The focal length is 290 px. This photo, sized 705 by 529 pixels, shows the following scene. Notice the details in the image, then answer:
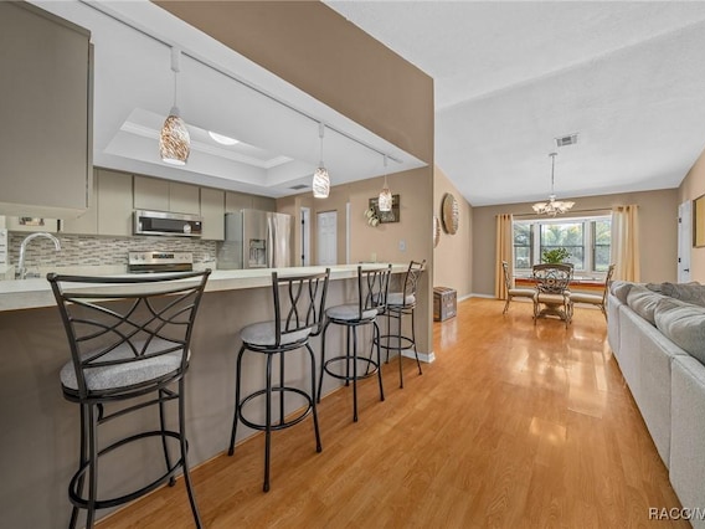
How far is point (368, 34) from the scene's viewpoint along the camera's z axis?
7.63 ft

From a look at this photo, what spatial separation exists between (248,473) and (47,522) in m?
0.76

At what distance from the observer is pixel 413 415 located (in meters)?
2.07

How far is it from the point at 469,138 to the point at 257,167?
10.7ft

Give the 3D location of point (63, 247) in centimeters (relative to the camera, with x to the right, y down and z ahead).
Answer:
(-326, -19, 319)

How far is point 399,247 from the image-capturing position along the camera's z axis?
330 cm

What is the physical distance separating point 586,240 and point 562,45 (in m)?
5.40

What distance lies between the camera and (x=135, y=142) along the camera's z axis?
3.13 m

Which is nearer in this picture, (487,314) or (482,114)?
(482,114)

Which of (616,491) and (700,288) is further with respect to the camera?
(700,288)

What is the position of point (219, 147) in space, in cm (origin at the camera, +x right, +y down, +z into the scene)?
(-180, -157, 385)

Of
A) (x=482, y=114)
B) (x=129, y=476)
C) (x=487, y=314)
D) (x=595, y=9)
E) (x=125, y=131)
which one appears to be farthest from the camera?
(x=487, y=314)

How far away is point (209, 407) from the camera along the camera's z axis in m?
1.59

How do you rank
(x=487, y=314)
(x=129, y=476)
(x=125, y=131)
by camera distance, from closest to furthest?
(x=129, y=476) < (x=125, y=131) < (x=487, y=314)

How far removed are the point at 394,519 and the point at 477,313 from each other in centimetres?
480

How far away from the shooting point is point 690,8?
7.56 ft

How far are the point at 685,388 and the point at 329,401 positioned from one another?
192cm

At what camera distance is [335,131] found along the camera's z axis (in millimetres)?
2324

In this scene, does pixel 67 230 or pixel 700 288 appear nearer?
pixel 700 288

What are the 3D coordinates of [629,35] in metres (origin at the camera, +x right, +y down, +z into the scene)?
(2.37, -1.96, 2.58)

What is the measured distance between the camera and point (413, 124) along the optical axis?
9.29ft

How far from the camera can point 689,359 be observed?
4.33ft

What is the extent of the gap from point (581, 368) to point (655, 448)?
1.30 metres
